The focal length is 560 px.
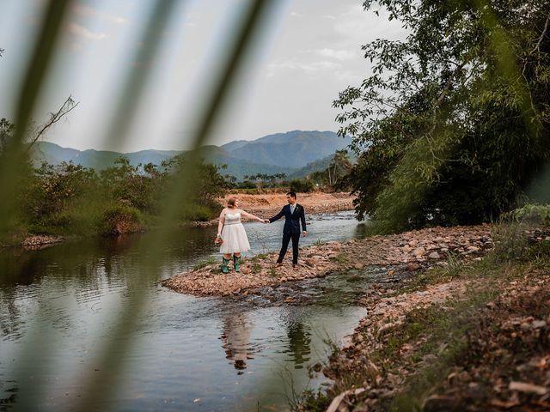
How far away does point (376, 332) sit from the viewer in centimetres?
725

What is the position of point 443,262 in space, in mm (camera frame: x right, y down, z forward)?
(3830, 1277, 12664)

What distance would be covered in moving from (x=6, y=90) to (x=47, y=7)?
0.08 m

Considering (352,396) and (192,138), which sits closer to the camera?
(192,138)

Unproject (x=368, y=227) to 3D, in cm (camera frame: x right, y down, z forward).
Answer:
(416, 98, 2489)

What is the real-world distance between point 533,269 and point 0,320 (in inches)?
346

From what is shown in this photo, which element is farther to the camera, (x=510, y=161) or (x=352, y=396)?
(x=510, y=161)

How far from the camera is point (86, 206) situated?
53 cm

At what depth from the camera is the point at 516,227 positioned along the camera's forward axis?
33.4ft

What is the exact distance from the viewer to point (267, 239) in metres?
23.2

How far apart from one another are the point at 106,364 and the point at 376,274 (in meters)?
13.0

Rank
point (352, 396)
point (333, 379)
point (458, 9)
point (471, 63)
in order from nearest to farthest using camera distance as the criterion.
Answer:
point (458, 9), point (352, 396), point (333, 379), point (471, 63)

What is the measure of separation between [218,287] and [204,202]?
1206 cm

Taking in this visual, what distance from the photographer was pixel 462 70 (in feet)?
25.2

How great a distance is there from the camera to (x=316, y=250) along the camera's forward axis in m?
16.3

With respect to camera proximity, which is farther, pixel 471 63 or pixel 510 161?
pixel 510 161

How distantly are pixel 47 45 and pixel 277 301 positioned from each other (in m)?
10.7

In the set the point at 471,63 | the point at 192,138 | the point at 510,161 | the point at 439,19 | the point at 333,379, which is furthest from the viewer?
the point at 510,161

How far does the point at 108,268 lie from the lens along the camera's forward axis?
1508cm

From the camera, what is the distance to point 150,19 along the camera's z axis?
0.45 meters

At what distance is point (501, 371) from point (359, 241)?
14423mm

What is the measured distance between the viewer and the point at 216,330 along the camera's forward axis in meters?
9.13

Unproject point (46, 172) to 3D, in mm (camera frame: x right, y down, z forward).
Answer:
(-235, -35, 575)
